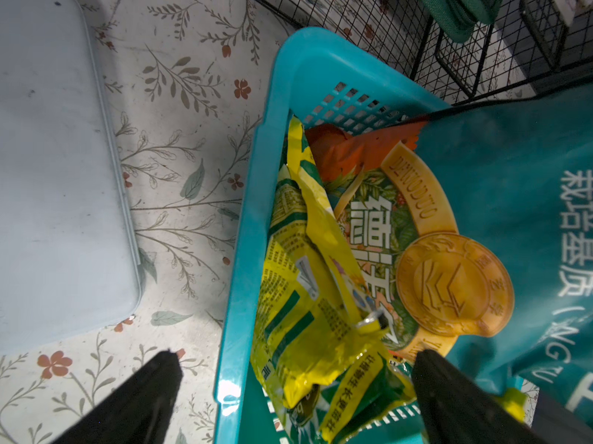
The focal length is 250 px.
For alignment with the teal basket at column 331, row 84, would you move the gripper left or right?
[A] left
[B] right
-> B
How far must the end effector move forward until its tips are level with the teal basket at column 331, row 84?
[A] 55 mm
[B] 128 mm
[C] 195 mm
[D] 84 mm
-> B
